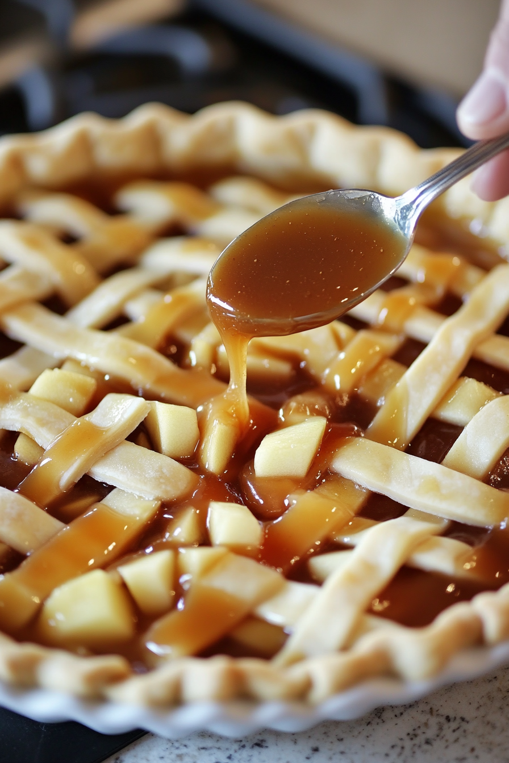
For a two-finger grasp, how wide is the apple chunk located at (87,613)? About 3.3 cm
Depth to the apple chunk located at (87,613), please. About 43.5 cm
